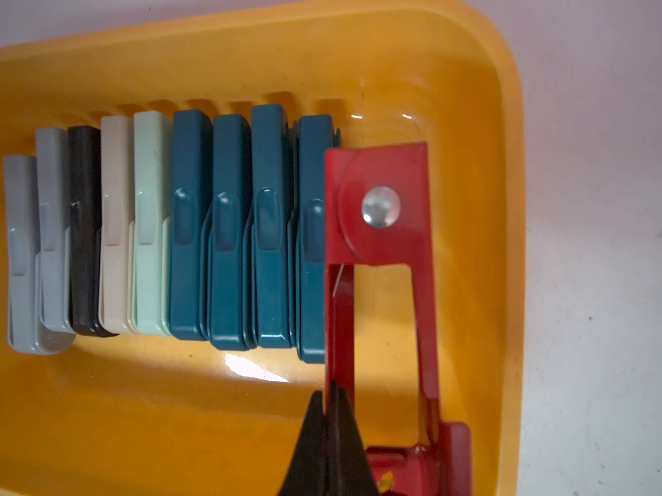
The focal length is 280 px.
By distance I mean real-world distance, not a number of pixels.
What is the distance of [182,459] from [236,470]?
0.130 ft

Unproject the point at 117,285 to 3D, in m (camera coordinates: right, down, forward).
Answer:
(-0.147, 0.024, 0.195)

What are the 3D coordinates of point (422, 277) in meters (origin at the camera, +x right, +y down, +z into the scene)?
(0.028, 0.009, 0.086)

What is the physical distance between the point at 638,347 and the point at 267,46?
268mm

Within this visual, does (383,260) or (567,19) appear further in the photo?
(567,19)

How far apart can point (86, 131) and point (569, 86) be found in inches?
12.64

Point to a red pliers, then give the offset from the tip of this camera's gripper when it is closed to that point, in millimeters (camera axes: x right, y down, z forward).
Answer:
(378,172), offset (12, -72, -10)

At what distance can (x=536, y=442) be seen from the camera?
0.570 ft

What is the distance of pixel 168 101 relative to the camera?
7.80 inches

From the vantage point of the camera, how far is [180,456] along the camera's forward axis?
0.185 meters

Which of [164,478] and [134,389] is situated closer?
[164,478]

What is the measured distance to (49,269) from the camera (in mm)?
210

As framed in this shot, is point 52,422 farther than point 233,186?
Yes

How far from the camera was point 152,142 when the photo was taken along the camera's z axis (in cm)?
18.6

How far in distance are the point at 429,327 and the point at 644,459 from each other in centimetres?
20.1

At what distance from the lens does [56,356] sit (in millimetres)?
246

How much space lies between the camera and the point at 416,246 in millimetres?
85

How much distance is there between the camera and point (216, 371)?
218mm
